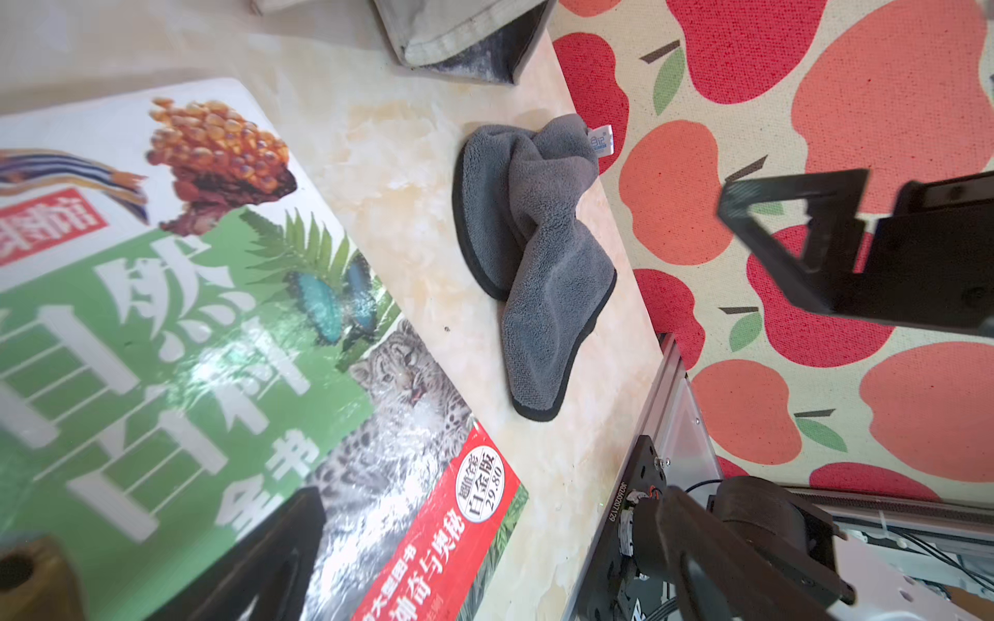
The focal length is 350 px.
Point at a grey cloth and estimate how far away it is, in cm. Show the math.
Pixel: (536, 260)
Edges: (515, 127), (561, 403)
Span in pixels = √((561 − 515)² + (403 − 127)²) = 280 px
Actual span ≈ 21.7 cm
Distance = focal length × actual span ÷ span in pixels = 350 × 21.7 ÷ 280 = 27.1 cm
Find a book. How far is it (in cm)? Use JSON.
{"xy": [219, 369], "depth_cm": 12.2}
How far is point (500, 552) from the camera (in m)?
0.193
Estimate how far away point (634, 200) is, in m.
0.516
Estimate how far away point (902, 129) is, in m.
0.345
